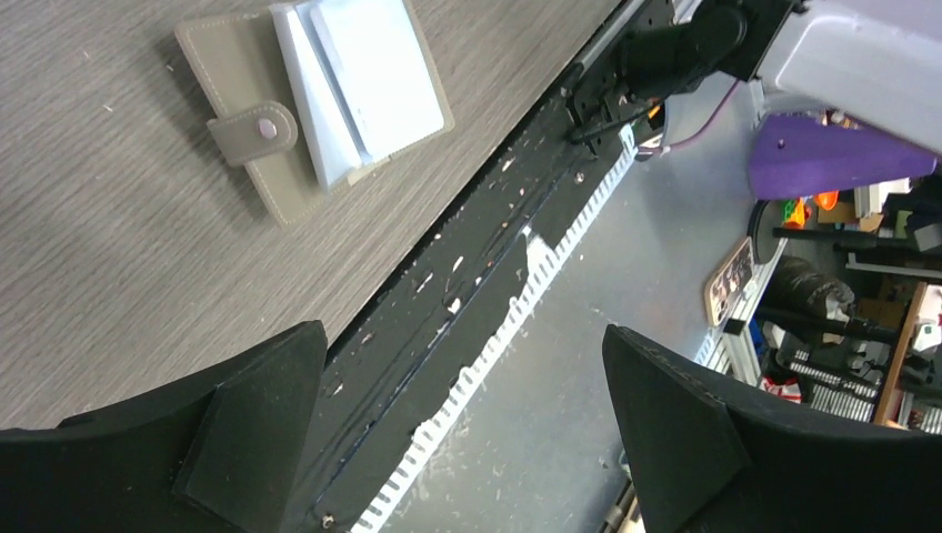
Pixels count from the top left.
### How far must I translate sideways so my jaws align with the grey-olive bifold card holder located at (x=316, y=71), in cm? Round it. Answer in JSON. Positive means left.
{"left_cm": 8}

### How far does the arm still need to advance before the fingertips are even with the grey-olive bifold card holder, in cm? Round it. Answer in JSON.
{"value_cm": 18}

